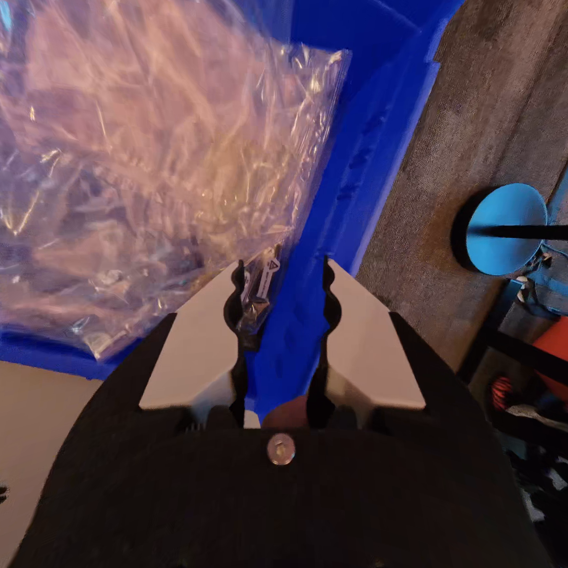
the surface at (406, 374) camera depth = 0.07 m
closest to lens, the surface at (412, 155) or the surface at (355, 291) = the surface at (355, 291)
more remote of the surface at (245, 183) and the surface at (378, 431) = the surface at (245, 183)
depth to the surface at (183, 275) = 0.17 m
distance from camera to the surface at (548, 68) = 0.91 m
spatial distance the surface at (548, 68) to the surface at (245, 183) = 1.48 m
